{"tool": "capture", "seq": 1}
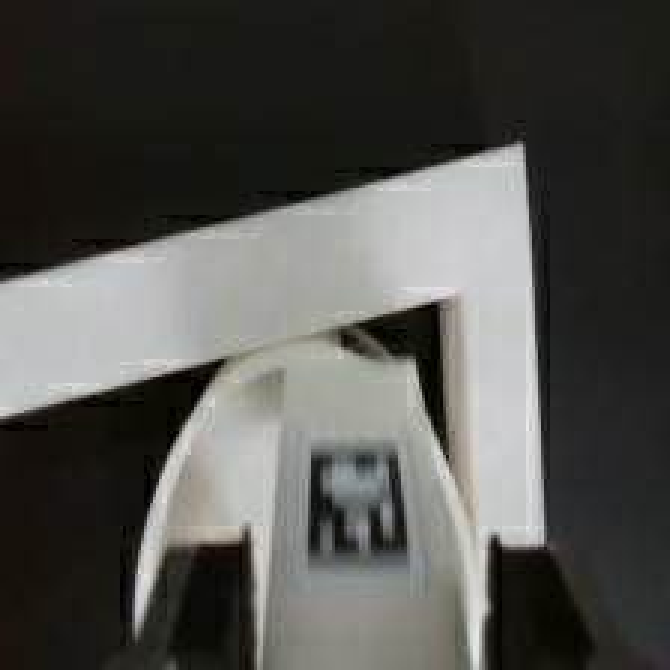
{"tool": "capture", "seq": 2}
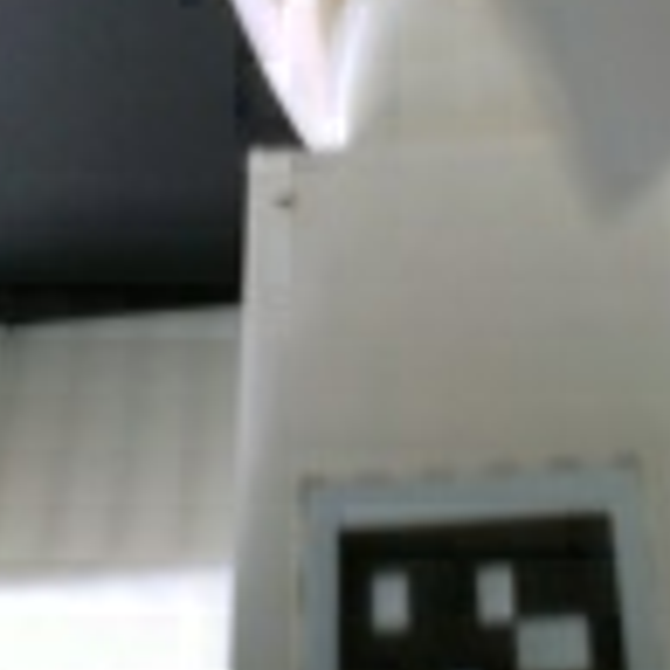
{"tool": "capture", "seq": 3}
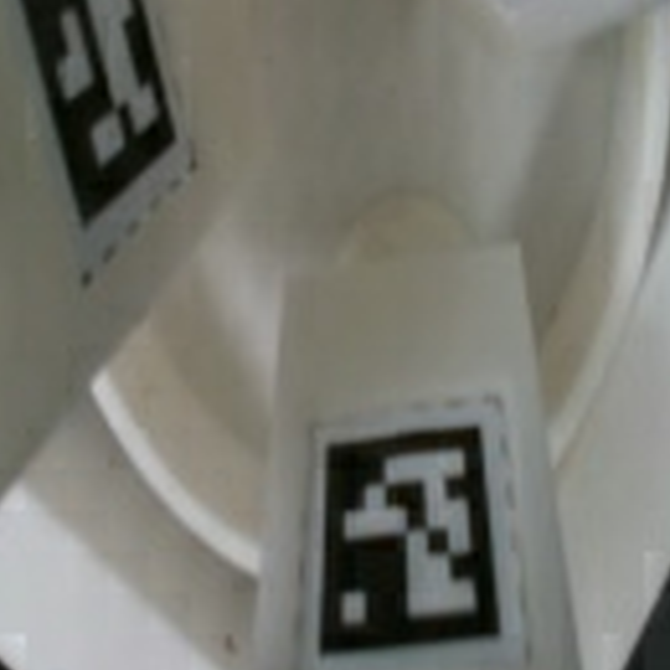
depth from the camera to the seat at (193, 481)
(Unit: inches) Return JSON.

{"result_in": 5.6}

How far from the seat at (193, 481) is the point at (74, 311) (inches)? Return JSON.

{"result_in": 2.2}

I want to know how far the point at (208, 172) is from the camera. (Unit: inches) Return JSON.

{"result_in": 4.5}

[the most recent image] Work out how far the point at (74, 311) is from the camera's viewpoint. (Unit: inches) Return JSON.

{"result_in": 3.5}

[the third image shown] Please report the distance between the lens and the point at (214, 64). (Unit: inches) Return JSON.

{"result_in": 4.8}

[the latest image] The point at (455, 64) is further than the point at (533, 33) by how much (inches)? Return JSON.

{"result_in": 1.6}

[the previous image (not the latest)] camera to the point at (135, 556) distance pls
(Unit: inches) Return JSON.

{"result_in": 6.2}

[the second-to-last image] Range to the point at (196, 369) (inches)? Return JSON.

{"result_in": 6.7}

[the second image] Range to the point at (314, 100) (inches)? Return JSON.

{"result_in": 4.5}

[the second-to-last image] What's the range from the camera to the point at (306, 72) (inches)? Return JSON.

{"result_in": 4.5}

